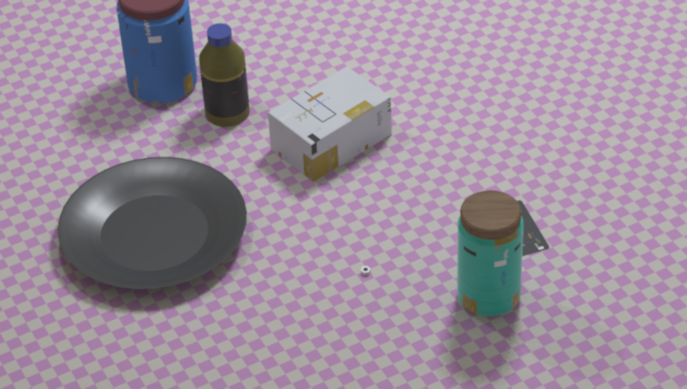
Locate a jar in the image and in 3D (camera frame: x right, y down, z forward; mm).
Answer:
(489,253), at (156, 63, 2069)

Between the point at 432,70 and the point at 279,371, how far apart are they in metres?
0.534

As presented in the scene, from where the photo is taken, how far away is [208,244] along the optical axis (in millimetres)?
2233

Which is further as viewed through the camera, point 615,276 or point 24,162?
point 24,162

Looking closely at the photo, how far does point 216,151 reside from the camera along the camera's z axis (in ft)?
7.738

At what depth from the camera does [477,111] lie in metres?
2.396

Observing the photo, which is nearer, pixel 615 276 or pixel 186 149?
pixel 615 276

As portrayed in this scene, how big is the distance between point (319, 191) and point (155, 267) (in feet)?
0.731

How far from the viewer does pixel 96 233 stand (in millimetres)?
2254

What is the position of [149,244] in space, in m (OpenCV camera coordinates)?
(-0.224, 0.058, 2.240)

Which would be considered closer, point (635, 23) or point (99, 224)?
point (99, 224)

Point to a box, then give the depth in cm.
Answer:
(330,123), 229.7 cm

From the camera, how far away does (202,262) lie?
2.204 m

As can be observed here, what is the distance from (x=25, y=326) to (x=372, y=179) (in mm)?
449

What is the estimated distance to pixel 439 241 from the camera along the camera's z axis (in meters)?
2.233

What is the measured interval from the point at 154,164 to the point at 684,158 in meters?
0.635

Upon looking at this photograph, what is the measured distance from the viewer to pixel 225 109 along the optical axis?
237.2 cm

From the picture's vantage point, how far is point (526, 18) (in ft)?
8.288

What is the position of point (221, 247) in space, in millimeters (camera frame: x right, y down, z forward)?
(-139, 61, 2216)
